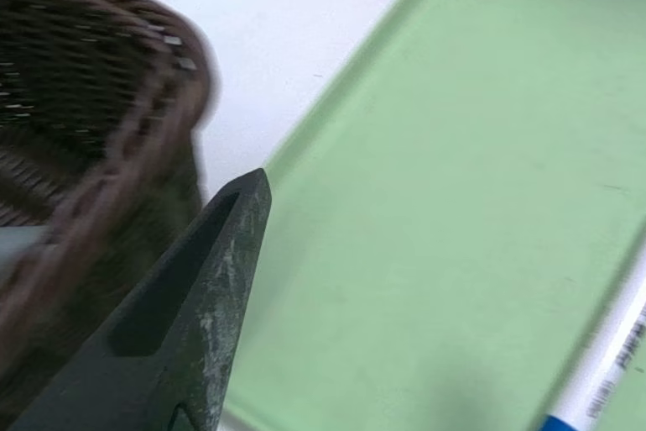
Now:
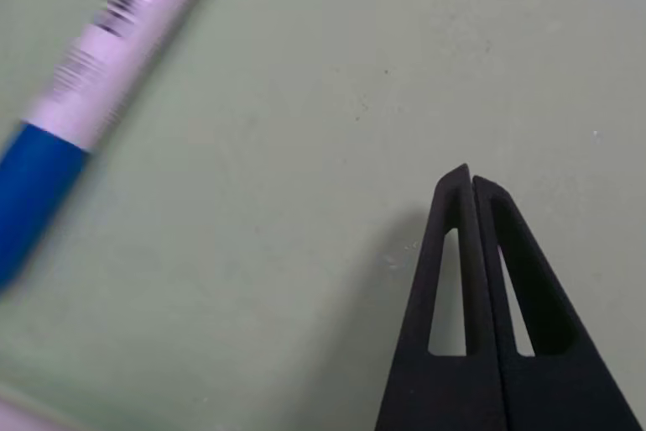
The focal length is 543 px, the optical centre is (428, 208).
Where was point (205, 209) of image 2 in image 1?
[449, 366]
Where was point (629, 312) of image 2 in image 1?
out of view
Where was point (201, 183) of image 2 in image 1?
[447, 348]
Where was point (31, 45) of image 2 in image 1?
[340, 248]
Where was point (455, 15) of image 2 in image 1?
[615, 244]
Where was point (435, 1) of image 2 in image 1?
[601, 233]
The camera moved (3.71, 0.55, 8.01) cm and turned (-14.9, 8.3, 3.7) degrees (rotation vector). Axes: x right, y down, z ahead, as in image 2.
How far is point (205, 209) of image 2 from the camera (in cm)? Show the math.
Match in image 1: (449, 366)
Lens distortion: small
Corrected for the turn = (449, 366) rotated by (14.9, -8.3, -3.7) degrees = (376, 222)
Shift in x = 376 - 205 = 171 px
Pixels from centre = 376 - 428 = -52 px
Depth = (focal length · move right - pixels from centre · move ahead) / shift = (543 · 3.71 - (-52) · 8.01) / 171 = (2014.53 - (-416.52)) / 171 = 2431.05 / 171 = 14.2 cm
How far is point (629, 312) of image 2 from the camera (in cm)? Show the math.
Match in image 1: out of view, so can't triangulate
Estimated depth ≈ 13.7 cm
